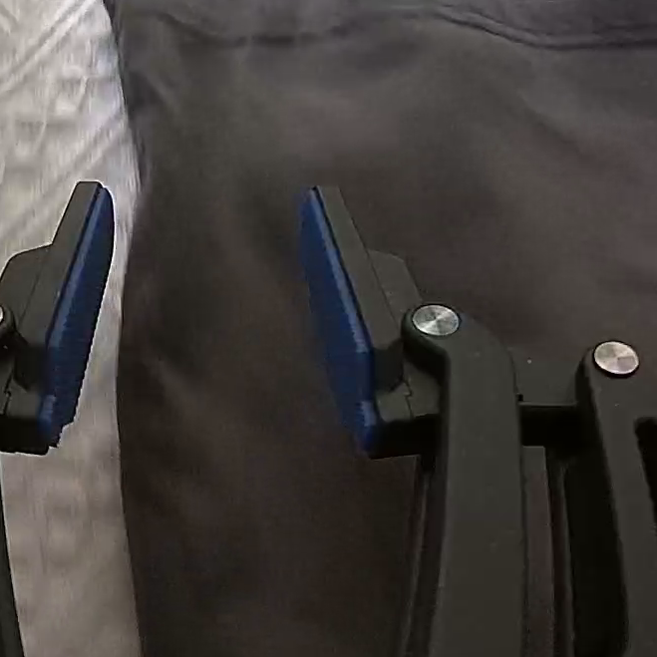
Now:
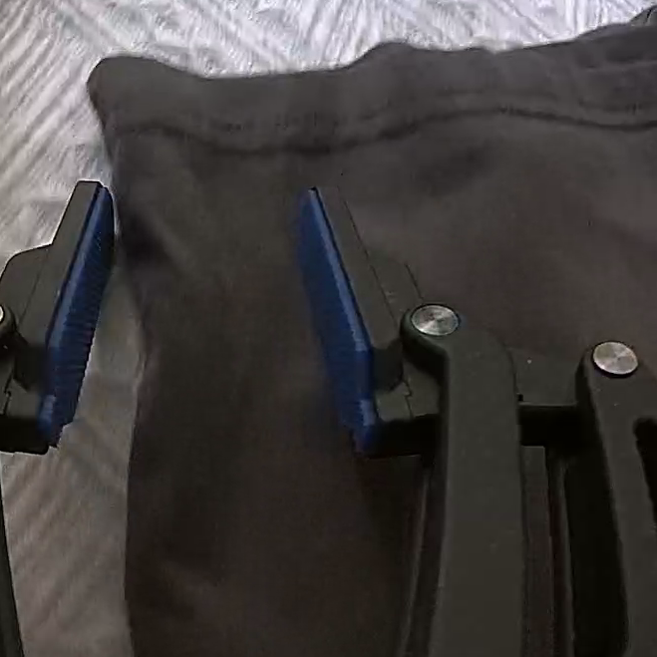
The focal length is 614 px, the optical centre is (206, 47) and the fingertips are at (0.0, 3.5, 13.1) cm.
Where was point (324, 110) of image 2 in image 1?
[287, 15]
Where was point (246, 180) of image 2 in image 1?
[223, 60]
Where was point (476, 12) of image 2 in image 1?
out of view
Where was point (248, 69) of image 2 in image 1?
out of view
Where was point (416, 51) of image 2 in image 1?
out of view
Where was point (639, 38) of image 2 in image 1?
out of view
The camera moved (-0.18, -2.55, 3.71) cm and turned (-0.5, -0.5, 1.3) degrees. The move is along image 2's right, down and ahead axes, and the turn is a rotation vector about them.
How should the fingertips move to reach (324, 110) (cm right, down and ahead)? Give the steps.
Same point in image 1: (287, 15)
Lens distortion: small
Without the rotation = (287, 15) rotated by (0.5, 0.5, -1.3) degrees = (292, 8)
Parallax in y = 8 − 110 = -102 px
Pixels from centre = 8 − 47 = -39 px
Depth = (focal length × move down − pixels from centre × move ahead) ÷ parallax = (614 × (-2.55) − (-39) × 3.71) ÷ (-102) = (-1565.7 − (-144.69)) ÷ (-102) = -1421.01 ÷ (-102) = 13.9 cm
Right of the camera = (x − centre x) × depth ÷ focal length = (324 − 206) × 13.9 ÷ 614 = 2.7 cm
Down from the camera = (y − centre y) × depth ÷ focal length = (110 − 47) × 13.9 ÷ 614 = 1.4 cm
Offset = (right, down, depth) − fingertips = (2.7, 1.4, 13.9) − (0.0, 3.5, 13.1) = (2.7, -2.1, 0.8) cm
Between the fingers? maybe
